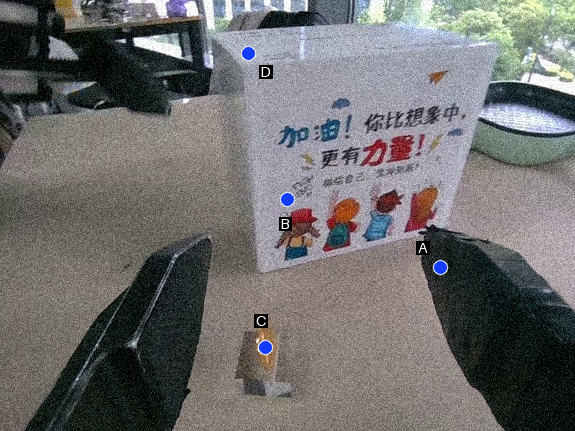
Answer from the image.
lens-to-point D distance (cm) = 20.8
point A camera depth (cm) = 9.2
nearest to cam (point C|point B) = point C
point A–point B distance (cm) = 14.5
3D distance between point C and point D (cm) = 16.8
